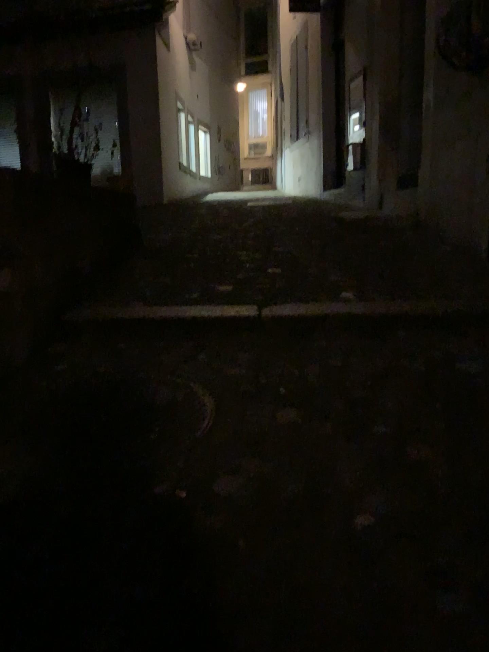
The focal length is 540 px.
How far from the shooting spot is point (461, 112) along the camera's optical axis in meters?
4.10

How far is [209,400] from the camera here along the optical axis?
217 cm

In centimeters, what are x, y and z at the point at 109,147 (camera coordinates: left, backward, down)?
(110, -446, -141)

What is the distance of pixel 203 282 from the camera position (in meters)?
3.55

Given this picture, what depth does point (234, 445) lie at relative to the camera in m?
1.87

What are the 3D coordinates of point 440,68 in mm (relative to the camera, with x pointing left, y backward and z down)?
(-1554, -4266, -1970)

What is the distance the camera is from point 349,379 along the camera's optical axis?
231 centimetres

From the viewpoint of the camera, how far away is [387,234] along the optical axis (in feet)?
15.7

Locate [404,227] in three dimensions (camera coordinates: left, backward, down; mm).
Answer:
(-1472, -4934, -840)

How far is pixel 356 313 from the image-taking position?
3.00 m

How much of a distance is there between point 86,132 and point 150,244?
1025 millimetres

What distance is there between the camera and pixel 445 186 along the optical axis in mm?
4379

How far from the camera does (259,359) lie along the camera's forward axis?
2.50 meters

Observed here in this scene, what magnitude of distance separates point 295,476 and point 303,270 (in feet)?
7.61
